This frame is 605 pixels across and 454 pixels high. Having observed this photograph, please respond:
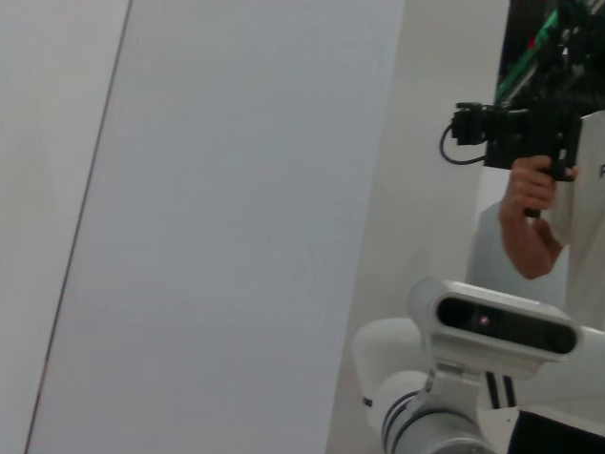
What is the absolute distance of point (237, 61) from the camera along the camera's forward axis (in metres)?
0.853

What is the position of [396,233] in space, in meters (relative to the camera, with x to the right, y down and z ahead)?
(0.239, 0.016, 1.483)

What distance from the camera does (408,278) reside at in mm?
1473

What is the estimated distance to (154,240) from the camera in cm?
81.5

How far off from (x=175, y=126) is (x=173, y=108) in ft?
0.090

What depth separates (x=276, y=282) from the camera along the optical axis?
0.806 m

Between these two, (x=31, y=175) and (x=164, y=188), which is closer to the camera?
(x=31, y=175)

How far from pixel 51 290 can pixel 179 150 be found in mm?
258

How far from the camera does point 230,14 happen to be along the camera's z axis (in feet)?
2.834

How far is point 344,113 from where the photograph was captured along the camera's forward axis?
0.844m

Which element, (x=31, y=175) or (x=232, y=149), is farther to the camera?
(x=232, y=149)

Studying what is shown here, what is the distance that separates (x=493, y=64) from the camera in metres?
1.567

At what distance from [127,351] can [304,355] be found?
241mm

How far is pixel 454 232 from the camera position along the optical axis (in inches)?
58.88

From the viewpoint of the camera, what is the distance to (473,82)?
1556 millimetres

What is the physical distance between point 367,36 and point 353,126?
0.449 ft

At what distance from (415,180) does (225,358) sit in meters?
0.872

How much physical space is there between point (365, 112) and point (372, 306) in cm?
72.0

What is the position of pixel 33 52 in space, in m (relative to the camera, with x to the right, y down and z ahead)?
(-0.299, -0.194, 0.651)

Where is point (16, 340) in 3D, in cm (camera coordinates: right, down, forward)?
(-34.6, 13.7, 70.8)
